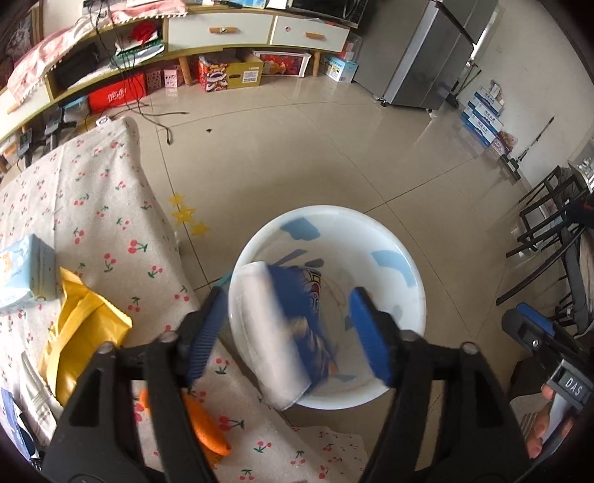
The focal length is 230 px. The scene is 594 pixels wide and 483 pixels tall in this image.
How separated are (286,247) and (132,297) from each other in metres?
0.169

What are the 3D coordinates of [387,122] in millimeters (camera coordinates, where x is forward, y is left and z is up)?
(1043, -541, 600)

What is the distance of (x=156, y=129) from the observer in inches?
25.85

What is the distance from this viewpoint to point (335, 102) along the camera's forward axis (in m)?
1.006

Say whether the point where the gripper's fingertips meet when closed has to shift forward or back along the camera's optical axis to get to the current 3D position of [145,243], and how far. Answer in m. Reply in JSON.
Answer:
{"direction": "forward", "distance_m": 0.029}

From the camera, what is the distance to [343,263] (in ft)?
0.953

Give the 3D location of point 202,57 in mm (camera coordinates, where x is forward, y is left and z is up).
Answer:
(740, 378, 783)

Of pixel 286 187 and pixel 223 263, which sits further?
pixel 286 187

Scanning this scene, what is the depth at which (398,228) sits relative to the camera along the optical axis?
659 millimetres

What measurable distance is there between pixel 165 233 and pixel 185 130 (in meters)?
0.658

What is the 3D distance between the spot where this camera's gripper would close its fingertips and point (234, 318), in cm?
5.5

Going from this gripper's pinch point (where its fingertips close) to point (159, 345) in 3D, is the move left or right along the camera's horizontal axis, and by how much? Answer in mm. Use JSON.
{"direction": "left", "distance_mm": 45}

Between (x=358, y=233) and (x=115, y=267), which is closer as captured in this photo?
(x=115, y=267)

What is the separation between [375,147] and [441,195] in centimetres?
36.7

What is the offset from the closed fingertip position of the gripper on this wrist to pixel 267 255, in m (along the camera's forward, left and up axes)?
(0.096, 0.019, 0.013)

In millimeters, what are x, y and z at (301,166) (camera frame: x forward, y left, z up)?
(695, -44, 212)

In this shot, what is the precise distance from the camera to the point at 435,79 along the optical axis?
1.043 metres

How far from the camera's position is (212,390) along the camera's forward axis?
120mm

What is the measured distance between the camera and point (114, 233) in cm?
15.5

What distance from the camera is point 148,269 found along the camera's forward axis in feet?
0.494

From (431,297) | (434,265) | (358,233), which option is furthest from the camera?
(434,265)

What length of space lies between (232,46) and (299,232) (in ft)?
3.321

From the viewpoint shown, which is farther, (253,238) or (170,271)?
(253,238)

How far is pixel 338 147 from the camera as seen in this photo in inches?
31.23

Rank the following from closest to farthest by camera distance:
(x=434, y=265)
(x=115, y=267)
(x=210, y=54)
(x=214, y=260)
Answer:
(x=115, y=267) < (x=214, y=260) < (x=434, y=265) < (x=210, y=54)

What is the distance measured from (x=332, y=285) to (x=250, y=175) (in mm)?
415

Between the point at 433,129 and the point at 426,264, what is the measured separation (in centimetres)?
118.2
